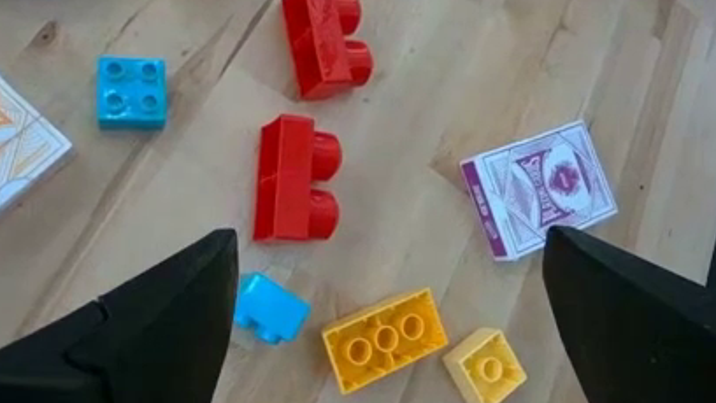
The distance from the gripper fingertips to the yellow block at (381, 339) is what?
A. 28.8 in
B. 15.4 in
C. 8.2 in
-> C. 8.2 in
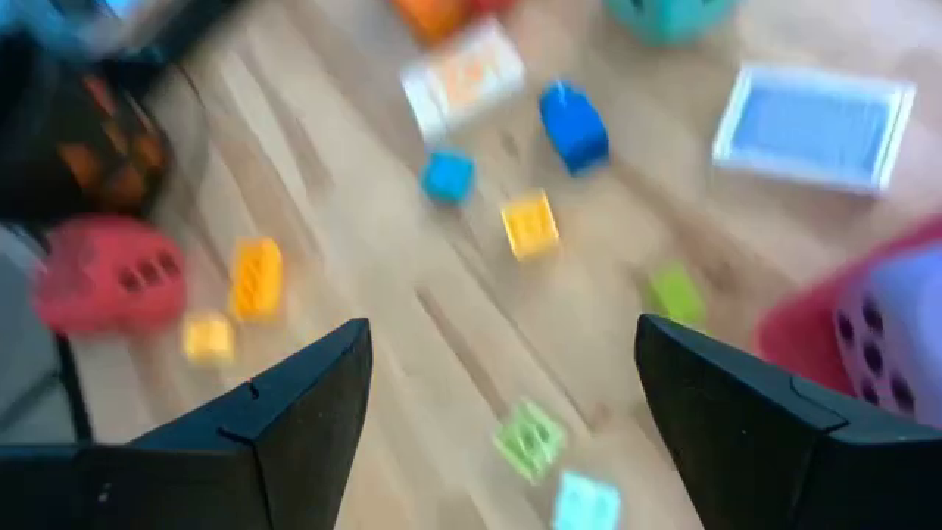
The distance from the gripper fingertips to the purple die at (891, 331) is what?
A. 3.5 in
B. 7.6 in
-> B. 7.6 in
